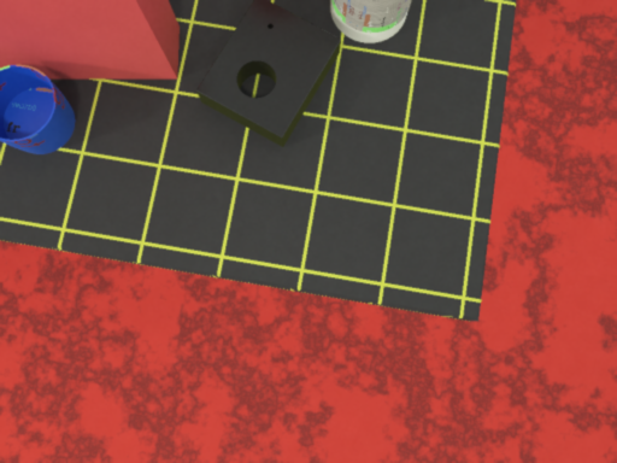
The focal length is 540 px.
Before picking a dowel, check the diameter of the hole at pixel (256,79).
Approx. 2.9 centimetres
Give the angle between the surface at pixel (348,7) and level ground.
Approx. 90 degrees
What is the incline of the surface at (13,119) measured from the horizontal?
Approx. 0 degrees
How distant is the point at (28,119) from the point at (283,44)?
Approx. 19.6 centimetres
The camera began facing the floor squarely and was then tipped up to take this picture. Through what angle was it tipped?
Approx. 9 degrees
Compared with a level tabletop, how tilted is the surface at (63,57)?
Approx. 90 degrees
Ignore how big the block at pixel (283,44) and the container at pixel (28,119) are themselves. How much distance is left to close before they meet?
Approx. 9.3 centimetres
